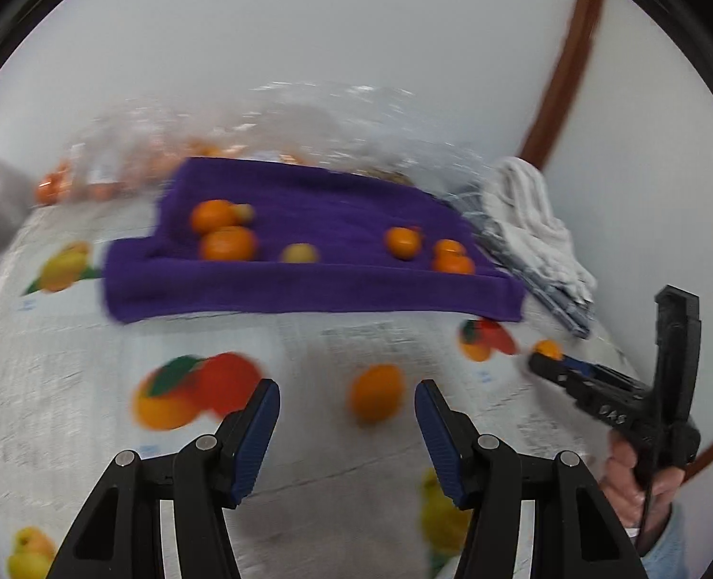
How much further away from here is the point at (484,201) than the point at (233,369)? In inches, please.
About 12.4 inches.
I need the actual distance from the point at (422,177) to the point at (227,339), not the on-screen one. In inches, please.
I'd say 16.4 inches.
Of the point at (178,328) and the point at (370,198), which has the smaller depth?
The point at (178,328) sits closer.
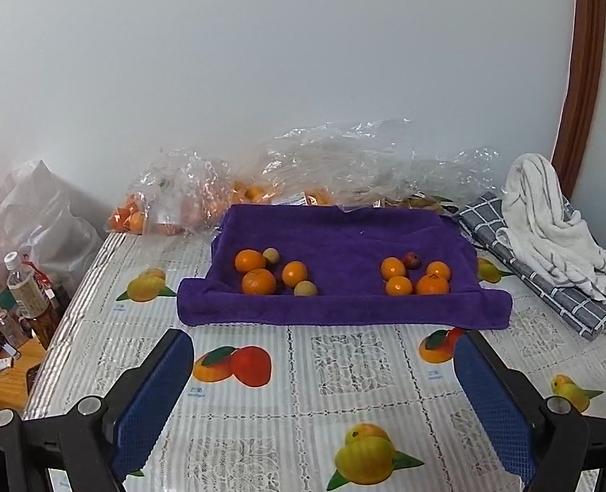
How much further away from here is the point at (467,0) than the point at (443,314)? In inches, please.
About 3.1 inches.
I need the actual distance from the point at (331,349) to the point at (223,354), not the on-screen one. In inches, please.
I'd say 4.6 inches.
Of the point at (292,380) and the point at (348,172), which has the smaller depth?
The point at (292,380) sits closer.
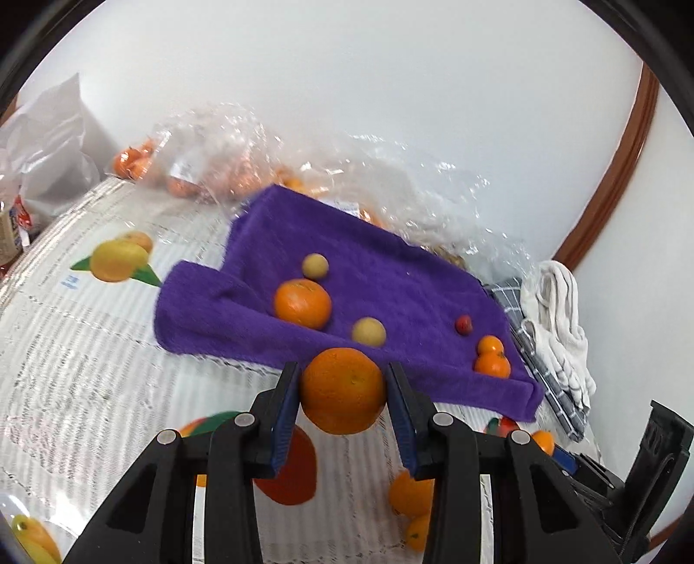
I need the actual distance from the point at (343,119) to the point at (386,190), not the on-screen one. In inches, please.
I'd say 5.1 inches.
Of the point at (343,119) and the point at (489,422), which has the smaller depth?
The point at (489,422) sits closer.
